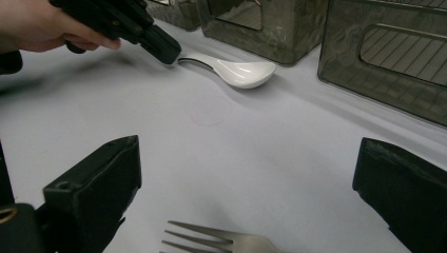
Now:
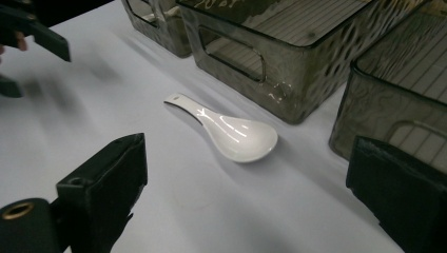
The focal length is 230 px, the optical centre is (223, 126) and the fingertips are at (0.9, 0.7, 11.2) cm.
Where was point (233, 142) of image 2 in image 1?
[239, 78]
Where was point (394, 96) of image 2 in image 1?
[359, 6]
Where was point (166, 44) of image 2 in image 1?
[175, 21]
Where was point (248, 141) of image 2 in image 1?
[251, 76]
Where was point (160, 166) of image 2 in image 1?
[178, 101]
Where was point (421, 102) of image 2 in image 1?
[378, 5]
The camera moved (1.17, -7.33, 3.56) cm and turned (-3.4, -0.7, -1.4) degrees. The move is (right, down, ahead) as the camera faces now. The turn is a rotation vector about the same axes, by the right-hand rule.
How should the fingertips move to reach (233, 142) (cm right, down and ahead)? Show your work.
Same point in image 1: (239, 78)
Lens distortion: small
Corrected for the turn = (239, 78) rotated by (3.4, 0.7, 1.4) degrees = (243, 64)
Parallax in y = 64 - 142 = -78 px
Pixels from centre = 64 - 126 = -62 px
Depth = (focal length * move down - pixels from centre * move ahead) / parallax = (230 * (-7.33) - (-62) * 3.56) / (-78) = (-1685.9 - (-220.72)) / (-78) = -1465.18 / (-78) = 18.8 cm
Right of the camera = (x - centre x) * depth / focal length = (233 - 223) * 18.8 / 230 = 0.8 cm
Down from the camera = (y - centre y) * depth / focal length = (142 - 126) * 18.8 / 230 = 1.3 cm
From the fingertips = (right, down, depth) - fingertips = (0.8, 1.3, 18.8) - (0.9, 0.7, 11.2) = (-0.1, 0.6, 7.6) cm
Between the fingers? no
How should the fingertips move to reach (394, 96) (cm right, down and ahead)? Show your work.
Same point in image 1: (359, 6)
Lens distortion: small
Corrected for the turn = (359, 6) rotated by (3.4, 0.7, 1.4) degrees = (371, -9)
Parallax in y = -9 - 96 = -105 px
Pixels from centre = -9 - 126 = -135 px
Depth = (focal length * move down - pixels from centre * move ahead) / parallax = (230 * (-7.33) - (-135) * 3.56) / (-105) = (-1685.9 - (-480.6)) / (-105) = -1205.3 / (-105) = 11.5 cm
Right of the camera = (x - centre x) * depth / focal length = (394 - 223) * 11.5 / 230 = 8.6 cm
Down from the camera = (y - centre y) * depth / focal length = (96 - 126) * 11.5 / 230 = -1.5 cm
From the fingertips = (right, down, depth) - fingertips = (8.6, -1.5, 11.5) - (0.9, 0.7, 11.2) = (7.7, -2.2, 0.3) cm
Between the fingers? no
